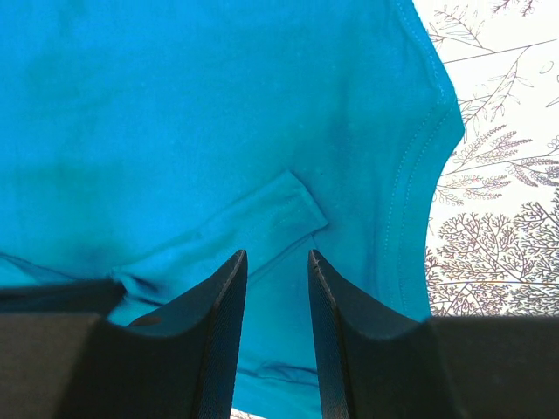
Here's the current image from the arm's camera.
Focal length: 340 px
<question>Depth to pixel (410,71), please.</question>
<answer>about 171 millimeters</answer>
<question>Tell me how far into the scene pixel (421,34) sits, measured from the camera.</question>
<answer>about 165 millimeters</answer>
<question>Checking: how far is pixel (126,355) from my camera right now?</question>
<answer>about 42 millimeters</answer>
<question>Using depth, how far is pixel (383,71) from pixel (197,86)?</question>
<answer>about 107 millimeters</answer>
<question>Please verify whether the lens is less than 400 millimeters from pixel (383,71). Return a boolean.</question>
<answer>true</answer>
